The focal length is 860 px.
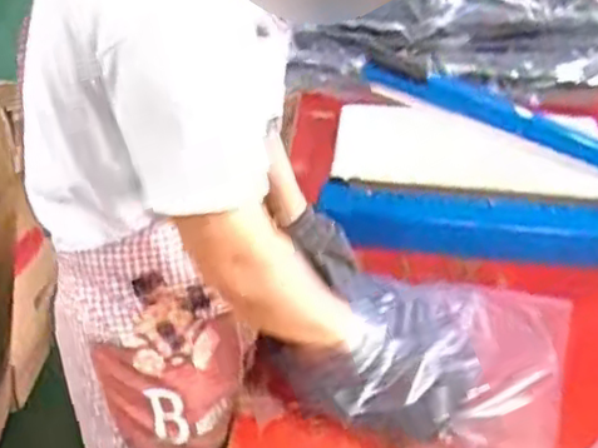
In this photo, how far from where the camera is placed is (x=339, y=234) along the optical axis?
45.78 inches

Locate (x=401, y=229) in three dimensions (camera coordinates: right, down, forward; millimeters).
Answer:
(147, 9, 1280)

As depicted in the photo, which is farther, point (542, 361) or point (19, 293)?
point (19, 293)

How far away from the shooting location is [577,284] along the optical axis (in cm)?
121.7

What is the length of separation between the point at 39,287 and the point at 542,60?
1.162 metres

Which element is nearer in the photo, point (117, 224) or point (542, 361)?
point (117, 224)

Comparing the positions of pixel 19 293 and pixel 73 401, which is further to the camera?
pixel 19 293

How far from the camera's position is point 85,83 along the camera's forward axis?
729 millimetres

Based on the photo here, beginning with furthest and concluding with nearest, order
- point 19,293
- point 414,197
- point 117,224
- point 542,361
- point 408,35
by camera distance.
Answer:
point 19,293
point 408,35
point 414,197
point 542,361
point 117,224

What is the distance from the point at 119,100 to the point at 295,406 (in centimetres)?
43.2

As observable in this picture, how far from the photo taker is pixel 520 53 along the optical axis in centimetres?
167.7

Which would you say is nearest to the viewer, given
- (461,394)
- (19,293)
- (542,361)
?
(461,394)

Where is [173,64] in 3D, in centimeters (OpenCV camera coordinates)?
(-9.8, -12.6, 67.3)

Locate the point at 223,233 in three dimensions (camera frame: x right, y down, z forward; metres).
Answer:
(-0.066, 0.008, 0.749)

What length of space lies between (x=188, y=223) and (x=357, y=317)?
27.8cm

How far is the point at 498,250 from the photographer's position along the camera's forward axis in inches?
49.51

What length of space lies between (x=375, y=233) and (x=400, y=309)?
12.37 inches

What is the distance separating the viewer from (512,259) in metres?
1.252

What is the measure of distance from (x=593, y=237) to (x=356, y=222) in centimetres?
32.0

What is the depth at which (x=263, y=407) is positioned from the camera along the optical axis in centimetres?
98.1

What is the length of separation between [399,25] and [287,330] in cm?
92.1

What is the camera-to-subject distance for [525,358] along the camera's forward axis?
42.08 inches

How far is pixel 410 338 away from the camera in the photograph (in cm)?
96.7
